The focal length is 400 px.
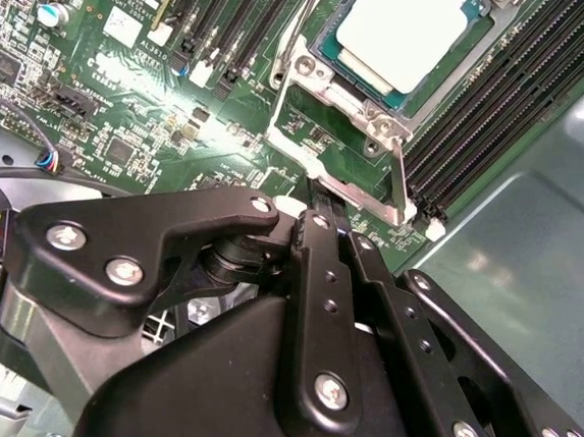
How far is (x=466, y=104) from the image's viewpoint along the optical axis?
0.188 metres

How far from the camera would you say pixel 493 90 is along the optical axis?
0.185 metres

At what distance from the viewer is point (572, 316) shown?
143 mm

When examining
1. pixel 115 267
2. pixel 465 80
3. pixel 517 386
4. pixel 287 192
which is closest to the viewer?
pixel 115 267

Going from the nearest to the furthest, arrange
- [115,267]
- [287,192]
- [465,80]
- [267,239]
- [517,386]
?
[115,267] → [517,386] → [267,239] → [465,80] → [287,192]

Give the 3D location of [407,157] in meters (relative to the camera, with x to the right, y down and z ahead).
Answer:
(0.057, -0.030, 0.200)

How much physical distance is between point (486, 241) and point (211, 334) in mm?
165

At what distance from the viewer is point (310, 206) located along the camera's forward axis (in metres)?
0.141

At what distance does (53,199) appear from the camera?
22.6cm

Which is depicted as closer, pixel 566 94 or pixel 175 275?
pixel 175 275

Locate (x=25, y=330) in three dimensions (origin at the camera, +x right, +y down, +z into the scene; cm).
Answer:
(-4.6, 1.9, 6.8)

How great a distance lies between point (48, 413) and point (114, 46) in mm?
161

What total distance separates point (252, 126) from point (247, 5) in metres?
0.052

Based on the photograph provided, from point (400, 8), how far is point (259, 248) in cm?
11.7

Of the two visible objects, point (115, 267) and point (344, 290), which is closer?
point (115, 267)

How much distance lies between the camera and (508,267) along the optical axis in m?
0.177

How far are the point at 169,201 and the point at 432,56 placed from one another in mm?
133

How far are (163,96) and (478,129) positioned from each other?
150 mm

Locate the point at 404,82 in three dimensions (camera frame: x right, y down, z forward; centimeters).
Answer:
(4.9, -5.9, 17.5)

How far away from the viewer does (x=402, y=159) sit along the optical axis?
0.195 metres

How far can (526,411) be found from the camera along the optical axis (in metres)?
0.085

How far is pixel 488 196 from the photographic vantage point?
0.683 feet
